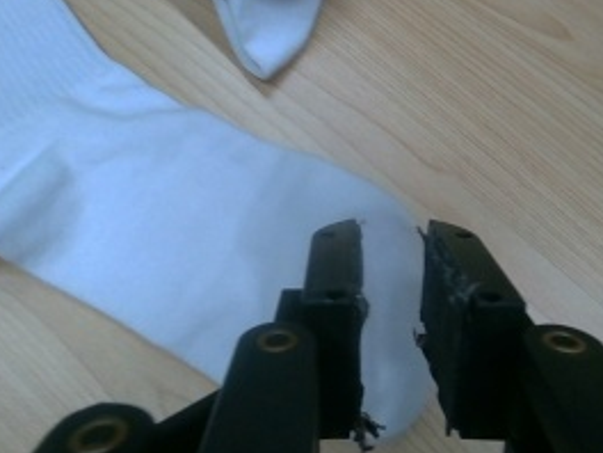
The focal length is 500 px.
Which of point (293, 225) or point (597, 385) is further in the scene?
point (293, 225)

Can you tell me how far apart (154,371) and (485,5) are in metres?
0.206

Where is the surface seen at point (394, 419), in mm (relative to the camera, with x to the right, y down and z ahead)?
(31, 65, 163)

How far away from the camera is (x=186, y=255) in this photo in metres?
0.179

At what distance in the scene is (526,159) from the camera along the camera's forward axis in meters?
0.198

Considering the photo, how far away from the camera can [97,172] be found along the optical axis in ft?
0.607

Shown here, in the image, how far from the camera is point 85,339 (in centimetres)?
17.0

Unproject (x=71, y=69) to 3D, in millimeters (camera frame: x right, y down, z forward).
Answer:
(-86, -59, 197)

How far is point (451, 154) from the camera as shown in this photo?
19.7 centimetres

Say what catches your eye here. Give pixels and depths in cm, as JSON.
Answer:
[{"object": "sock", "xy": [142, 218], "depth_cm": 18.2}]

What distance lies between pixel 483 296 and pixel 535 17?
0.197m

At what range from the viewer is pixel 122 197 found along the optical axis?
0.183 metres

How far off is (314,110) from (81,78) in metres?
0.089

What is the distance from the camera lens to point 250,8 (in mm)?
193

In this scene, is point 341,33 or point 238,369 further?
point 341,33

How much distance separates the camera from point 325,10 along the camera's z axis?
8.50 inches

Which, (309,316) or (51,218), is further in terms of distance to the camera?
(51,218)

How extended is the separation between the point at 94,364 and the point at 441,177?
14.2cm
